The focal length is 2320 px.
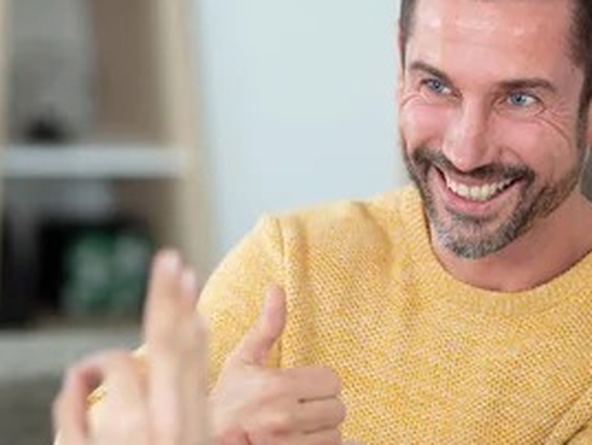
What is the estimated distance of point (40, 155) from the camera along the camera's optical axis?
14.9 feet

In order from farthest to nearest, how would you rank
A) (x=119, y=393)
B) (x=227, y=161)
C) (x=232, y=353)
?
(x=227, y=161) → (x=232, y=353) → (x=119, y=393)

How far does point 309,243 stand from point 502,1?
26cm

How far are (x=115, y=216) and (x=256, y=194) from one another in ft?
1.23

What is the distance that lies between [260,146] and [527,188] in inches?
113

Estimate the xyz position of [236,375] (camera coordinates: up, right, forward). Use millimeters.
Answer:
(-106, -41, 1607)

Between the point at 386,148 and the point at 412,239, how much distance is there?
283 centimetres

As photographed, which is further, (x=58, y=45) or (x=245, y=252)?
(x=58, y=45)

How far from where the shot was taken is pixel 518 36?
1.73 metres

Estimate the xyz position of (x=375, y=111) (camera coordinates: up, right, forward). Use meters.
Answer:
(0.22, 0.16, 4.66)

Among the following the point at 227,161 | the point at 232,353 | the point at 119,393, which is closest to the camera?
the point at 119,393

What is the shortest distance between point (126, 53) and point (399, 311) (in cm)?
302

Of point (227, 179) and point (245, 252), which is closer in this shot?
point (245, 252)

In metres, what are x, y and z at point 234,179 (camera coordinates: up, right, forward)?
(0.08, -0.12, 4.60)

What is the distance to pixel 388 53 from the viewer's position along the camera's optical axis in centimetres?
462

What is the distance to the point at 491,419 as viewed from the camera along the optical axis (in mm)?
1775

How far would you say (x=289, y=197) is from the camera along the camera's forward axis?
15.3 feet

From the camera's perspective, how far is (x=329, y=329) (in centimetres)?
182

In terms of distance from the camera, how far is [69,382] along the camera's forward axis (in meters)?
1.26

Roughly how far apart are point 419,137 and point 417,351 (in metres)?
0.17

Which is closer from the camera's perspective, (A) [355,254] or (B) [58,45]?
(A) [355,254]

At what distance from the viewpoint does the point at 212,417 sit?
1563 mm

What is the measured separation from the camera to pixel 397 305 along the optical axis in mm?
1820
